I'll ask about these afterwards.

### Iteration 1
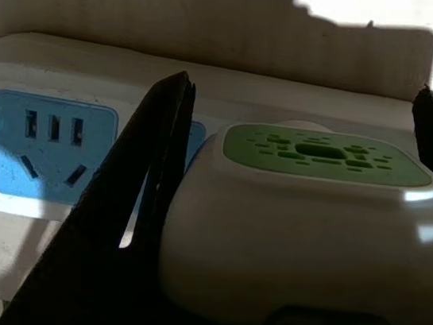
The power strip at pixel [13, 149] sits 159 millimeters from the camera.
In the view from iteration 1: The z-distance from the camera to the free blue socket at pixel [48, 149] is 158 millimeters.

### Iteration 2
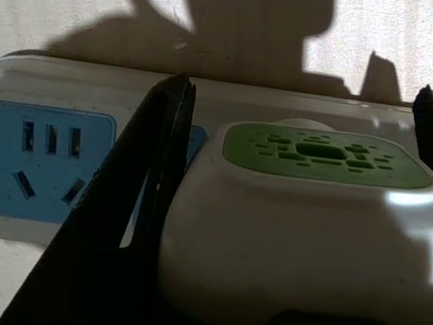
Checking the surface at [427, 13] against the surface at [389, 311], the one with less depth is the surface at [389, 311].

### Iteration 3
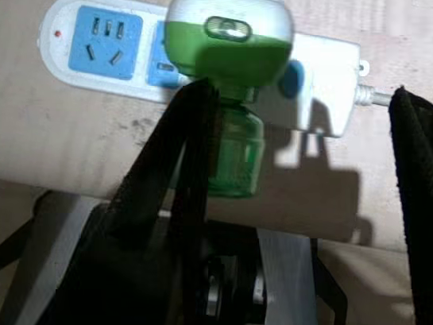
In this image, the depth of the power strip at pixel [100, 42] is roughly 289 millimeters.
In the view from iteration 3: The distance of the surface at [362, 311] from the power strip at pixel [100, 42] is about 876 millimeters.
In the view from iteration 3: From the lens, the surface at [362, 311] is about 1009 millimeters away.
